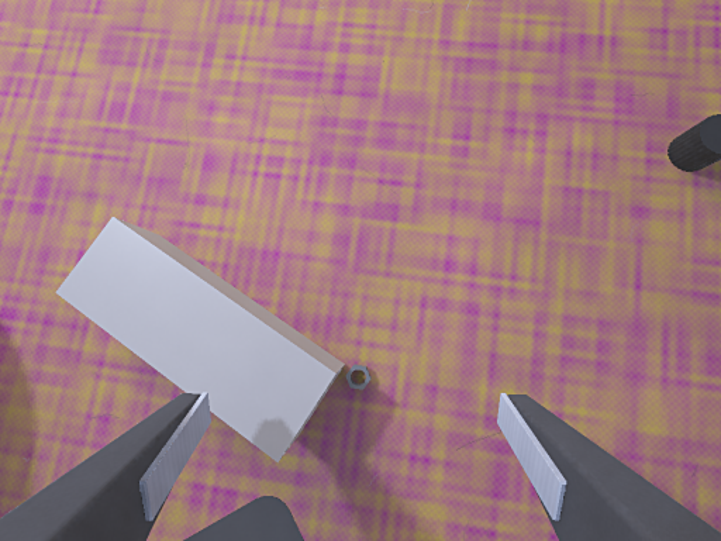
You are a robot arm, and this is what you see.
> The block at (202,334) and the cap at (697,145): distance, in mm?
The block at (202,334) and the cap at (697,145) sit about 218 millimeters from each other.
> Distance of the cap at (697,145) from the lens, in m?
The cap at (697,145) has a depth from the camera of 0.151 meters.
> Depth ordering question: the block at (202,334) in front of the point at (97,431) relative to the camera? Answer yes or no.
Yes
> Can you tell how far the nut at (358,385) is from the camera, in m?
Seen from the camera, the nut at (358,385) lies at a depth of 0.155 meters.
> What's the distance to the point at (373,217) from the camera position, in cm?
The estimated depth of the point at (373,217) from the camera is 17.1 centimeters.
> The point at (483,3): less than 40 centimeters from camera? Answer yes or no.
Yes
